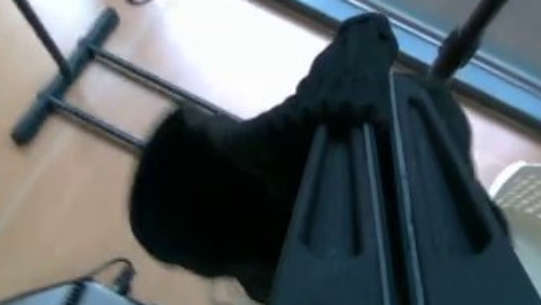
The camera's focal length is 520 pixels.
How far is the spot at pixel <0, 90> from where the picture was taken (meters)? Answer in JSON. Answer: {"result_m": 1.31}
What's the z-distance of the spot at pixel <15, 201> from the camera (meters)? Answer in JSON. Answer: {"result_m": 1.23}
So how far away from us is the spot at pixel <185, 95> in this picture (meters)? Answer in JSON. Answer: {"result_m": 1.32}
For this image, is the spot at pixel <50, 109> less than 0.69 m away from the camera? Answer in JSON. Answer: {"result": false}
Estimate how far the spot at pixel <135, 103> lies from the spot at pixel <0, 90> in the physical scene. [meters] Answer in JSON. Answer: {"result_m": 0.31}
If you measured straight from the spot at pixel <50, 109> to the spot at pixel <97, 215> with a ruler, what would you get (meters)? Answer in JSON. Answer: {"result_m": 0.29}
